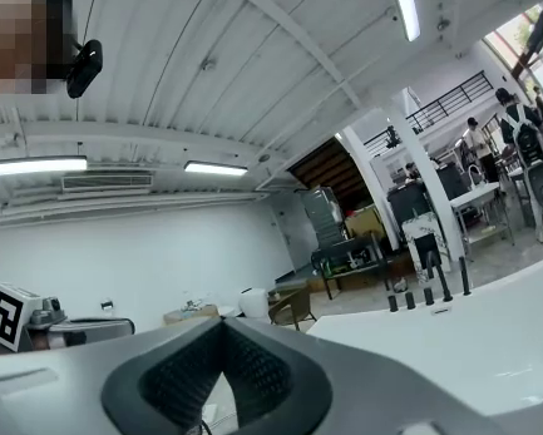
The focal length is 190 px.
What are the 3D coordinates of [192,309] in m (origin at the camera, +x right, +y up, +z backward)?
(-1.115, -1.362, -2.447)

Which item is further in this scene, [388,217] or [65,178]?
[388,217]

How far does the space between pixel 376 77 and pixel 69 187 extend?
4376 mm

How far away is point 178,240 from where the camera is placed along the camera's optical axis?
10.545 ft

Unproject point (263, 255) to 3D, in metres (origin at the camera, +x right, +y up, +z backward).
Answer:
(-0.166, -0.909, -4.582)

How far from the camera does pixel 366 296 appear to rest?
104.64 inches

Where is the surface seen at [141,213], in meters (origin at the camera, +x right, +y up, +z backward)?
(-2.271, 0.088, -2.837)

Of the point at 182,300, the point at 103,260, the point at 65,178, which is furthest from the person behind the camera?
the point at 182,300

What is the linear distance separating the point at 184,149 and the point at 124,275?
7.131 feet

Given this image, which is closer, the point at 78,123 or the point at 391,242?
the point at 78,123

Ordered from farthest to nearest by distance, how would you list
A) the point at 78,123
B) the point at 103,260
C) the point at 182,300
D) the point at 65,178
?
the point at 182,300 → the point at 103,260 → the point at 65,178 → the point at 78,123

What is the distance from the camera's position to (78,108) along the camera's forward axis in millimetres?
976

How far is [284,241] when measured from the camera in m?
5.22

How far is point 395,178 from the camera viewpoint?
4574 mm

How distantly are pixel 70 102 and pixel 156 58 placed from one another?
81.3 cm

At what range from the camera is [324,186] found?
4.47 metres

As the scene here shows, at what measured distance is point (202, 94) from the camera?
164.4cm

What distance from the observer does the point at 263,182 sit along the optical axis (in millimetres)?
4108

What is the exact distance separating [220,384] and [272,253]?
3491mm

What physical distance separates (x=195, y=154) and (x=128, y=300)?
2.50 metres

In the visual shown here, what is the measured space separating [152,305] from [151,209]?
1.68 m

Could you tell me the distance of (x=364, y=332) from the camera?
88.9 cm

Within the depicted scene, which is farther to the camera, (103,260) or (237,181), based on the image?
(237,181)
